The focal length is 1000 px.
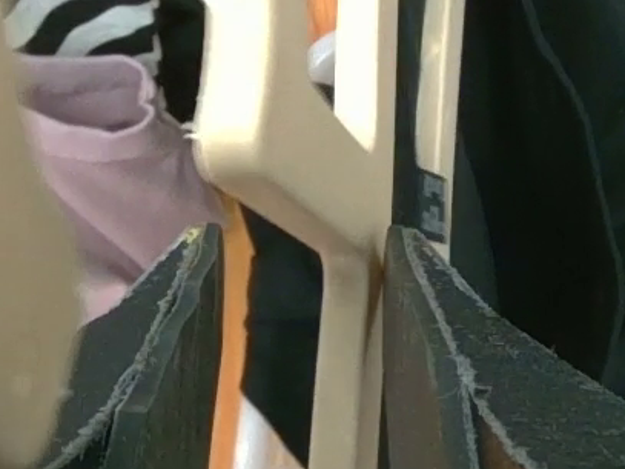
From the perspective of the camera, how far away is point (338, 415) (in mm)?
152

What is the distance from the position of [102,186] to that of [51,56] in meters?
0.077

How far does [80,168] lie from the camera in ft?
1.575

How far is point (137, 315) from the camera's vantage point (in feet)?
0.351

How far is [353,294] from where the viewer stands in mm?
152

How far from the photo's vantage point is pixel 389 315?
125 mm

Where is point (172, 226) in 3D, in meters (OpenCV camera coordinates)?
(-0.081, -0.005, 0.579)

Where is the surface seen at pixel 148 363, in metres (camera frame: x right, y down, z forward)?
(-0.015, 0.012, 0.093)

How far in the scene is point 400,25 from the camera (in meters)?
0.185

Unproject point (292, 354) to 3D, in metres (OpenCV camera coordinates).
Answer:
(-0.011, 0.062, 0.539)

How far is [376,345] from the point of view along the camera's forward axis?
0.155m

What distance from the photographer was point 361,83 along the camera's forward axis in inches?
6.51

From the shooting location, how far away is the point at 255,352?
21.43 inches
